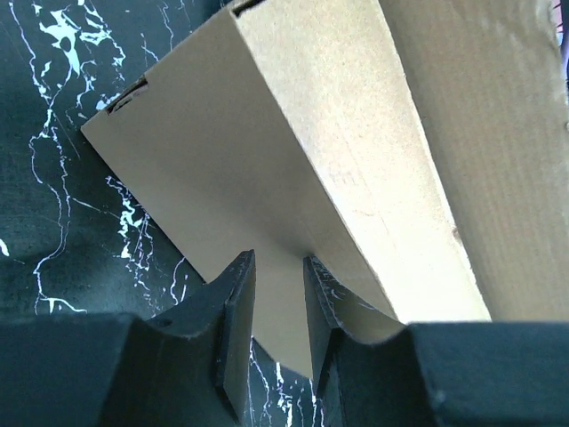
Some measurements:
(1) Which is more close to camera, point (100, 105) or point (30, 219)?
Solution: Point (30, 219)
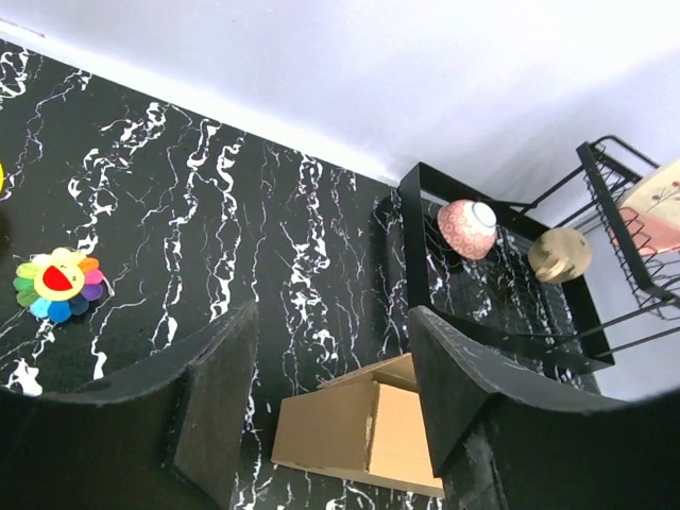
(2) Which is more close to camera, point (208, 29) or point (496, 425)?
Solution: Point (496, 425)
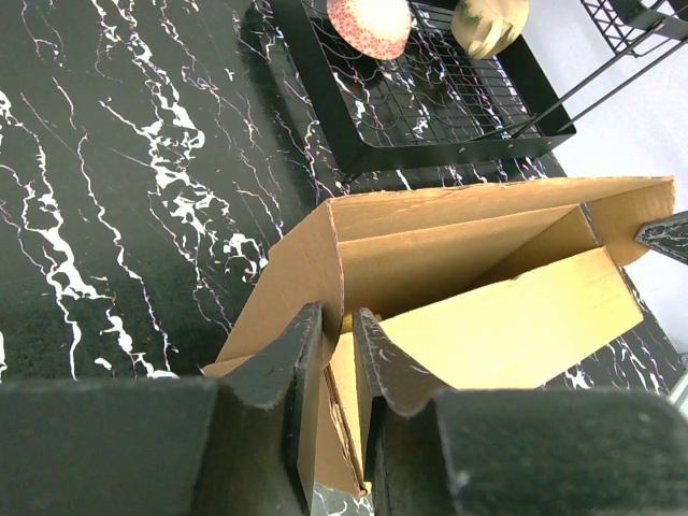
(3) Which is more close to camera, point (519, 79) or point (194, 325)?
Solution: Point (194, 325)
